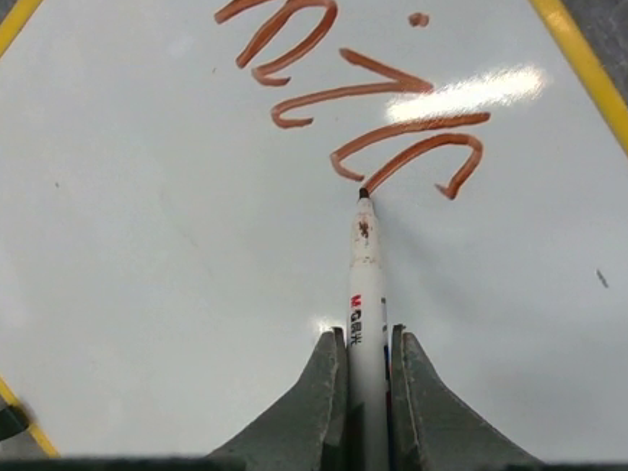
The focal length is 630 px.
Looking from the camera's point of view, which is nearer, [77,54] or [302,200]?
[302,200]

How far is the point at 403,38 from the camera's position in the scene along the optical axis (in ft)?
0.552

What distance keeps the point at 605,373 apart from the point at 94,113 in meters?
0.184

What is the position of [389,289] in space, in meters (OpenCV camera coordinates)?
(0.024, 0.017, 0.192)

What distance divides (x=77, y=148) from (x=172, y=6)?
2.56 inches

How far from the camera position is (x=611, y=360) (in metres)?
0.165

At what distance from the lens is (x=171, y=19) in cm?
19.9

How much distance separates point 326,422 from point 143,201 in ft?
0.511

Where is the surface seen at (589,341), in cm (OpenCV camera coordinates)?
(7.7, 3.0, 16.6)

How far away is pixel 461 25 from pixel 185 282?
128 millimetres

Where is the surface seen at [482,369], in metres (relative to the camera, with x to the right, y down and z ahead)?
(0.052, 0.041, 0.184)

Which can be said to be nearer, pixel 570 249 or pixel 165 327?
pixel 570 249

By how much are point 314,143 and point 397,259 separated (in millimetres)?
43

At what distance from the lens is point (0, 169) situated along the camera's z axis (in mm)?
250

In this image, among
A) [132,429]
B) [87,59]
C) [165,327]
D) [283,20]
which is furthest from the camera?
[132,429]

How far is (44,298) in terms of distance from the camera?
0.862 ft

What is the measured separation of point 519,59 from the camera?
15.6 centimetres

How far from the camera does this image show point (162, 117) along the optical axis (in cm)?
21.1

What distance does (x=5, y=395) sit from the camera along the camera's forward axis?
0.964 feet

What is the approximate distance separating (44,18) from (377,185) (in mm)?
125

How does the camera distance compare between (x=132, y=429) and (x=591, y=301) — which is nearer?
(x=591, y=301)

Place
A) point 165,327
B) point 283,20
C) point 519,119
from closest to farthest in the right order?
point 519,119
point 283,20
point 165,327

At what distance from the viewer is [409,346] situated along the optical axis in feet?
0.406
